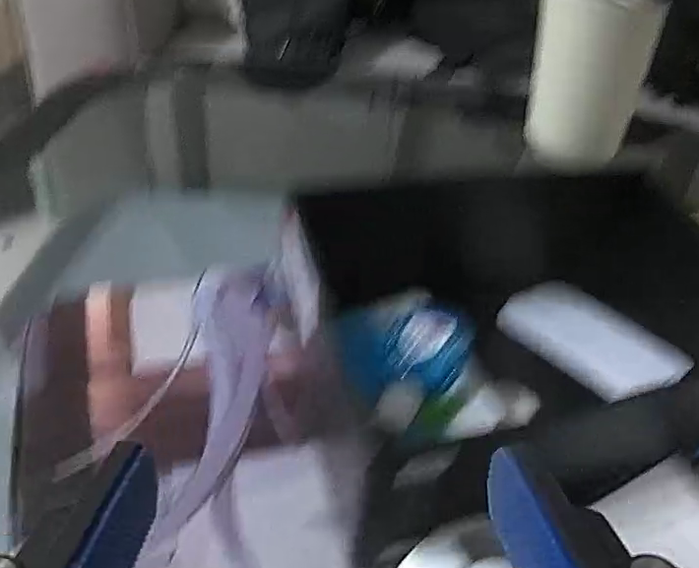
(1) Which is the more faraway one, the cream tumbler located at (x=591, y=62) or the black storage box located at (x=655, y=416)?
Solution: cream tumbler
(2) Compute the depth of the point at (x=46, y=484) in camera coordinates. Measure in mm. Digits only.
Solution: 195
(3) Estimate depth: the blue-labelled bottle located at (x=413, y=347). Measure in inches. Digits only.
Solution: 8.2
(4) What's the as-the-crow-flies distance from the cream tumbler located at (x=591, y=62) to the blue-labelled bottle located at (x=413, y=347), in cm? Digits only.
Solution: 24.8
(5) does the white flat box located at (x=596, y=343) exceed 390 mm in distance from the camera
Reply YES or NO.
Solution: NO
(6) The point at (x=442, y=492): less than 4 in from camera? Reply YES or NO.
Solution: NO
